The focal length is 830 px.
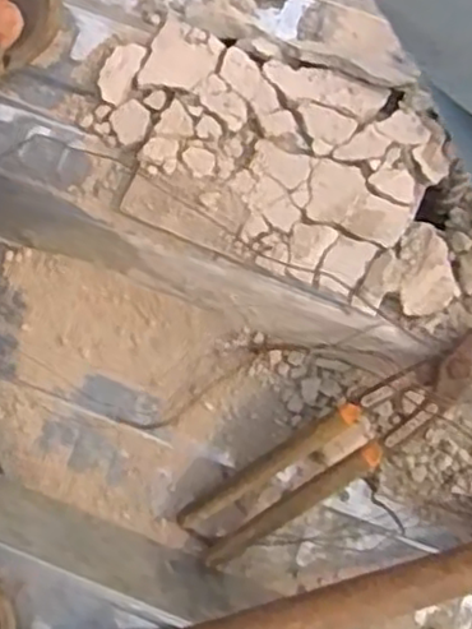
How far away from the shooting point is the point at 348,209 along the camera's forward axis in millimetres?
494

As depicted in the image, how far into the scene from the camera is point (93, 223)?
1.713 ft

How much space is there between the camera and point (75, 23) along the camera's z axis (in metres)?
0.542

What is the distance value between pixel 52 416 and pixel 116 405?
0.043m

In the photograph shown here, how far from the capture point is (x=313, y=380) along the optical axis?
0.540m

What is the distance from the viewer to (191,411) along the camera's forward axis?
0.553 m

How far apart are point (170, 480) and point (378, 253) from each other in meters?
0.202

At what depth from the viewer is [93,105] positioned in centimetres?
52.7

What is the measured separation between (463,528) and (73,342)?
28.2 cm

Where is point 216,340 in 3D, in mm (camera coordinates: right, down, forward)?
(-13, 17, 552)

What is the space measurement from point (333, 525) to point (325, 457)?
1.75 inches

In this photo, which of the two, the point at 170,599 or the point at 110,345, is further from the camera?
the point at 110,345

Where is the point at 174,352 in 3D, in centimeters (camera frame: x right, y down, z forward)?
(-4.1, 2.5, 55.7)

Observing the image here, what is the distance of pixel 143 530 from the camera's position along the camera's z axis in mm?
540

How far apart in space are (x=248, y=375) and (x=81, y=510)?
0.458 ft

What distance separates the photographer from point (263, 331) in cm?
54.3

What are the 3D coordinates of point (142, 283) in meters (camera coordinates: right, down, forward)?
(-0.062, -0.021, 0.554)

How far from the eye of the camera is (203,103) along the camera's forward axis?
20.17 inches

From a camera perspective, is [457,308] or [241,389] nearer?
[457,308]

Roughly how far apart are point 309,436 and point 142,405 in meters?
0.118
